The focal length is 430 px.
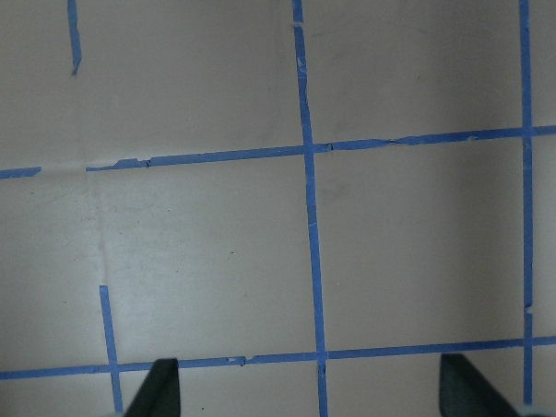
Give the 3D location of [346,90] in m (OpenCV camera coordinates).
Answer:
(0.074, -0.128, 0.466)

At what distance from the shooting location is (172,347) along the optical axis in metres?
0.503

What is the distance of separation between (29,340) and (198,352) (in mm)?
203

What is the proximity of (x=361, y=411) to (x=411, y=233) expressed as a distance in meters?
0.220

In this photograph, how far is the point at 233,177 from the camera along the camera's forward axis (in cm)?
47.9

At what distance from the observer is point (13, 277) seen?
0.497 m

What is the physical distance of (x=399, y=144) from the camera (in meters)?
0.472

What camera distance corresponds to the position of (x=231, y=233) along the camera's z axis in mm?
486

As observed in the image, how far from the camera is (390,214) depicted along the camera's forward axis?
480 millimetres

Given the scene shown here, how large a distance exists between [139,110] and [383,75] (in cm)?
26.8

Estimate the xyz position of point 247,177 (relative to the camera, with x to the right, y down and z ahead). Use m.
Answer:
(-0.034, -0.035, 0.479)

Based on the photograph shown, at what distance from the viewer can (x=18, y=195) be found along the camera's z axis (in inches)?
19.14

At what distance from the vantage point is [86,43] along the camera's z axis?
1.529 ft

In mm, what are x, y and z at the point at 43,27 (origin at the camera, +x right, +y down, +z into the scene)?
(-255, -198, 465)

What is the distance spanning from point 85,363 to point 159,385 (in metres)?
0.449

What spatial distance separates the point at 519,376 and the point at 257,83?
45.1 cm

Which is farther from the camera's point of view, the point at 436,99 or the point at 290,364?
the point at 290,364

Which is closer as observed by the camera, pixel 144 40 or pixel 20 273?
pixel 144 40

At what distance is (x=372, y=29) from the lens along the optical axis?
459 millimetres

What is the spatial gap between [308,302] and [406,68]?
0.280 m

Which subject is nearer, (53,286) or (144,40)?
(144,40)
